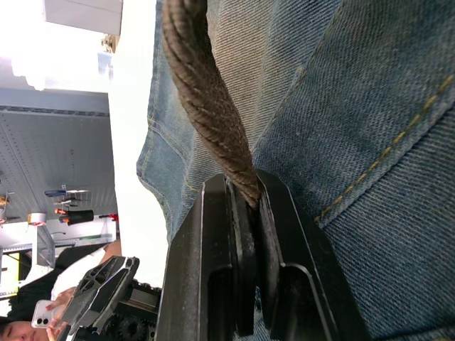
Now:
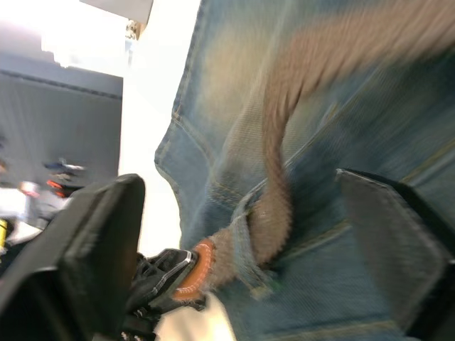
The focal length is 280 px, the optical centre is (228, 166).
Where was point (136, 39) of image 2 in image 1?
[113, 52]
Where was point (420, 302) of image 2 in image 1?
on the gripper
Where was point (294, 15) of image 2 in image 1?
out of view
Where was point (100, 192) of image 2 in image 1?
on the gripper
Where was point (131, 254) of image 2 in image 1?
on the gripper
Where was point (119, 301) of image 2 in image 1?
on the gripper
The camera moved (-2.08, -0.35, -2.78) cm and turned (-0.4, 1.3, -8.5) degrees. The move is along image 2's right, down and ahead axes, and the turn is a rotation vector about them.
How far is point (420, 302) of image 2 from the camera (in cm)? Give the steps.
In image 1: it moves with the camera, so can't triangulate
Depth ≈ 6.1 cm
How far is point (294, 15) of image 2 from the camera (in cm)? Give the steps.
In image 1: out of view, so can't triangulate
Depth ≈ 16.4 cm
